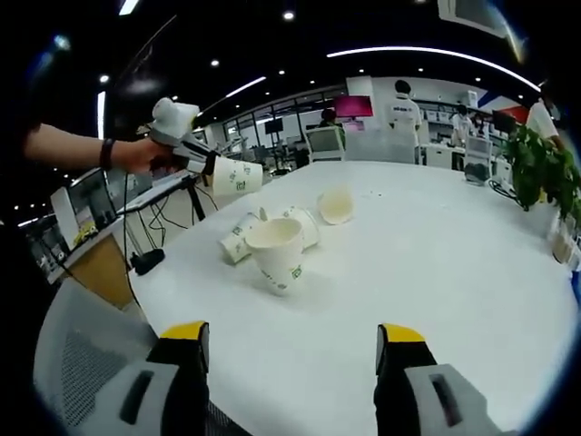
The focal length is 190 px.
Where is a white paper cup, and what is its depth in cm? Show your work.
Position in the image: (336, 206)
Edge pixels: (319, 212), (352, 201)
Apparent span = √((352 - 319)² + (212 - 201)²) = 35 px
Actual span ≈ 7.7 cm
Distance from the camera = focal length × actual span / apparent span = 190 × 7.7 / 35 = 41.8 cm
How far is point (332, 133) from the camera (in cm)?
186.8
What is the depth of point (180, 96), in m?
3.144
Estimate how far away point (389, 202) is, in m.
0.480
